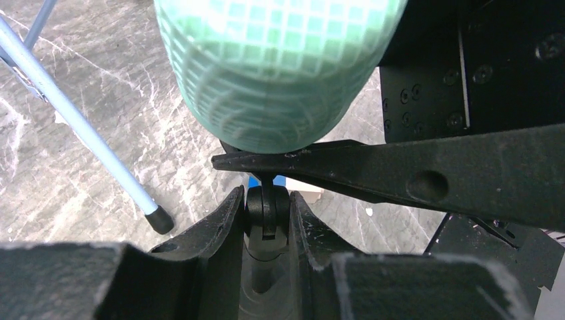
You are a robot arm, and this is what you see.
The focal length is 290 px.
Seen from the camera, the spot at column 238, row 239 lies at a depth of 8.4 cm.
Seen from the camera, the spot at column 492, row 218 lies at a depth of 6.3 cm.
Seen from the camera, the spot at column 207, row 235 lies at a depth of 8.7 cm.
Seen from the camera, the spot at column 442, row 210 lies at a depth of 7.7 cm.
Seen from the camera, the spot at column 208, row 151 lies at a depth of 34.8 cm.
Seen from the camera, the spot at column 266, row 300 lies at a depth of 25.9 cm.
